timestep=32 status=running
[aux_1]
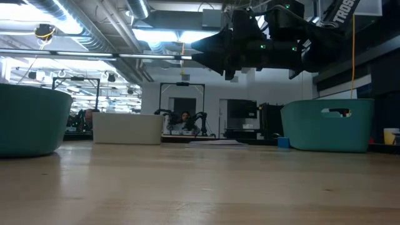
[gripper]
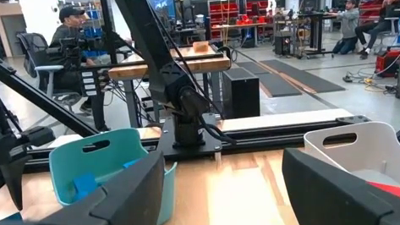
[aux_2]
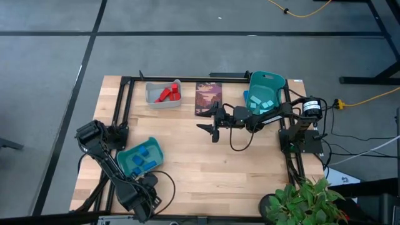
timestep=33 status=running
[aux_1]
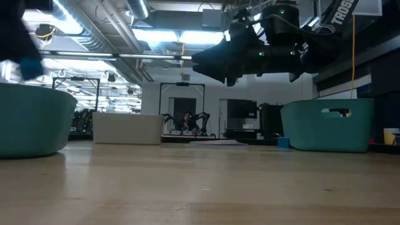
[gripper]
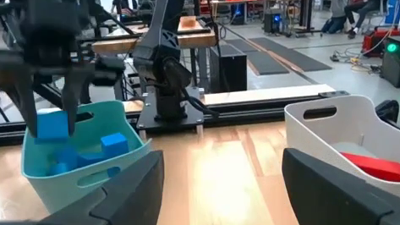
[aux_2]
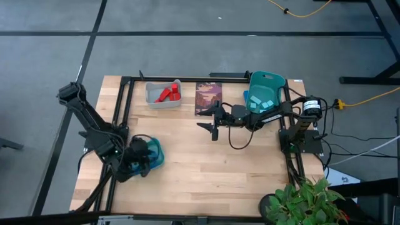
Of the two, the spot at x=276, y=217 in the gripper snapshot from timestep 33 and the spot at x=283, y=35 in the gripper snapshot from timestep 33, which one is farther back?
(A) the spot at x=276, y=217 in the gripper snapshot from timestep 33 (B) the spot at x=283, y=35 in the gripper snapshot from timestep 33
(B) the spot at x=283, y=35 in the gripper snapshot from timestep 33
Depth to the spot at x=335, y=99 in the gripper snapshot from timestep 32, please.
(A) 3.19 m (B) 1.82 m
(A) 3.19 m
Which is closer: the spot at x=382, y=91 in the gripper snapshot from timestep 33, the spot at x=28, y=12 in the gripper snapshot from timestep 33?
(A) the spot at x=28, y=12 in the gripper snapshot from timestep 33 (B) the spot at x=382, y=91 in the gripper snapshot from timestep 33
(A) the spot at x=28, y=12 in the gripper snapshot from timestep 33
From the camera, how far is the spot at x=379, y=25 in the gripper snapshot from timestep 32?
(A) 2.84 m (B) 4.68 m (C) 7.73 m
(B) 4.68 m
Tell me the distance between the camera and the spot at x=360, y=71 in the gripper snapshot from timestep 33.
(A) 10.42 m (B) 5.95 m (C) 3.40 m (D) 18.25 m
(C) 3.40 m
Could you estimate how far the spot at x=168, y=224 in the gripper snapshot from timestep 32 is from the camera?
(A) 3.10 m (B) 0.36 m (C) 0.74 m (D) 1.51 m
(B) 0.36 m
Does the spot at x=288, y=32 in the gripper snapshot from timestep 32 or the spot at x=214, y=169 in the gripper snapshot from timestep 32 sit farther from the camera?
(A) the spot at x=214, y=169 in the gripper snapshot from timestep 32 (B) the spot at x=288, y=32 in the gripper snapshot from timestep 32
(B) the spot at x=288, y=32 in the gripper snapshot from timestep 32
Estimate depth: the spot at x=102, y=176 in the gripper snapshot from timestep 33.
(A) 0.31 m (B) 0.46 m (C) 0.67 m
(A) 0.31 m
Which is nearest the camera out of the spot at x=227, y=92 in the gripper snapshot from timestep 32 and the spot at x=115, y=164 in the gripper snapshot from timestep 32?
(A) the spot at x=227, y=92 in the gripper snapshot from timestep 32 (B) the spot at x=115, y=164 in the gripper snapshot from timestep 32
(B) the spot at x=115, y=164 in the gripper snapshot from timestep 32
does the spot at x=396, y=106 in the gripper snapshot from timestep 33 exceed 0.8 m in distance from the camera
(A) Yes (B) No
(B) No
